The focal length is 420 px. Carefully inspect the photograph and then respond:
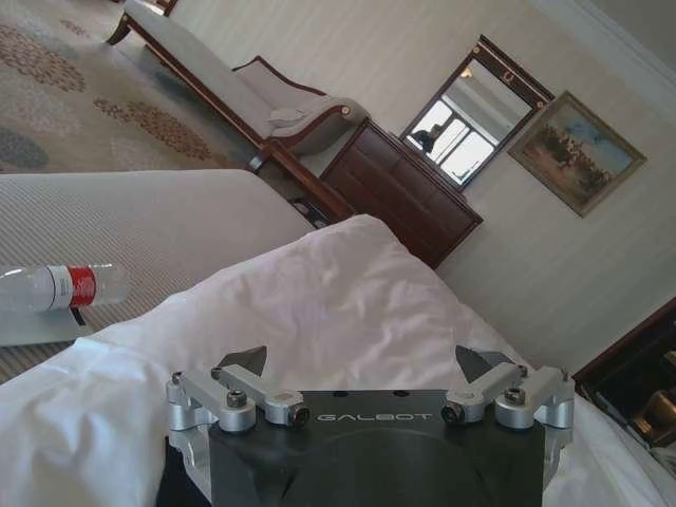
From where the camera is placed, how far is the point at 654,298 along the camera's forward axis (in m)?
3.298

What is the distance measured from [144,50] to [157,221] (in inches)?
134.59

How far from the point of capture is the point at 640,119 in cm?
308.5

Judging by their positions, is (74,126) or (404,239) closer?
(74,126)

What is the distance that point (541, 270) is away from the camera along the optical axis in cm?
346.2

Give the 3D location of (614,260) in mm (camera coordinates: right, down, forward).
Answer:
(2192, 9, 3314)

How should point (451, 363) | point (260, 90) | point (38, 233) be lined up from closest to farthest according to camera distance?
point (38, 233)
point (451, 363)
point (260, 90)

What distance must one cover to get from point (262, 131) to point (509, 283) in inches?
93.11

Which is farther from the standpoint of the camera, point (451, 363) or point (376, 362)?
point (451, 363)

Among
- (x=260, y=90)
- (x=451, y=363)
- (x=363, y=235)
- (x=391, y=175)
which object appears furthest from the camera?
(x=260, y=90)

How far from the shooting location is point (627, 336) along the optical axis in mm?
3319

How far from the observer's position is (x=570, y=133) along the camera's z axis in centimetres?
320.3

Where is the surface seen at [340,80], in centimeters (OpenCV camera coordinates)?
(0.0, -151.2, 351.6)

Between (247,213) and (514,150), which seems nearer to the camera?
(247,213)

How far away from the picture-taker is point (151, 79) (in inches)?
124.80

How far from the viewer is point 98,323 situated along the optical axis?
0.637 meters

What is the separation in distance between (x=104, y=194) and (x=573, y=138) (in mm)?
3360

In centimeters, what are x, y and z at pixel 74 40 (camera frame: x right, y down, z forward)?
(-174.8, -143.6, 270.7)

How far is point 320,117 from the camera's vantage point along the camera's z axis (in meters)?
2.892

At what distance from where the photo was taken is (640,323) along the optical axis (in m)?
3.314

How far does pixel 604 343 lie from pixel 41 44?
176.20 inches

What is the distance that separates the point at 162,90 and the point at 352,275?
2841 mm

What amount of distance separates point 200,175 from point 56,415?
3.713ft
